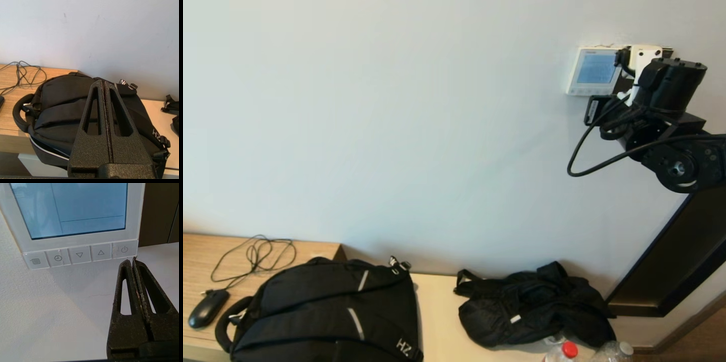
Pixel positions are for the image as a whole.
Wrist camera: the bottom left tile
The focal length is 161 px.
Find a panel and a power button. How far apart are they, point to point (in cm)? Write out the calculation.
Panel: at (75, 241), depth ~ 11.3 cm
Power button: at (124, 249), depth ~ 12.4 cm
Gap across the image ~ 3.6 cm
Depth gap = 12.4 - 11.3 = 1.1 cm
Straight-line distance = sqrt(gap across the image**2 + depth gap**2) = sqrt(3.6**2 + 1.1**2) = 3.8 cm
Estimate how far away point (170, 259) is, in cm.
16.5
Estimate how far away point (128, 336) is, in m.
0.07
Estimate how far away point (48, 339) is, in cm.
21.6
